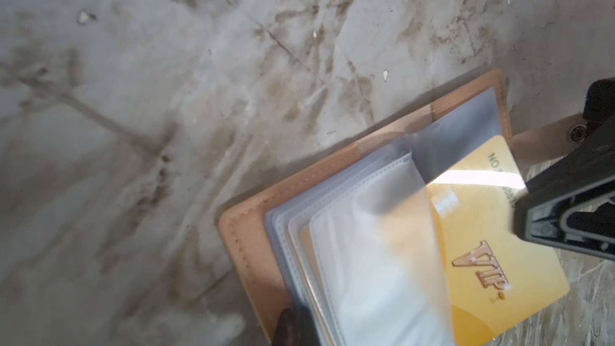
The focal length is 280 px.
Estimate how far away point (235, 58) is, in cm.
8.7
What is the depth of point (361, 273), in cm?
10.1
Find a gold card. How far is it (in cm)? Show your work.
Pixel: (505, 275)
Endpoints: (448, 170), (517, 323)
Apparent size = √((517 - 448)² + (323 - 170)²) = 168 px
True size ≈ 7.4 cm
Distance from the camera = focal length × true size / apparent size = 280 × 7.4 / 168 = 12.3 cm
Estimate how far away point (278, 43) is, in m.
0.093
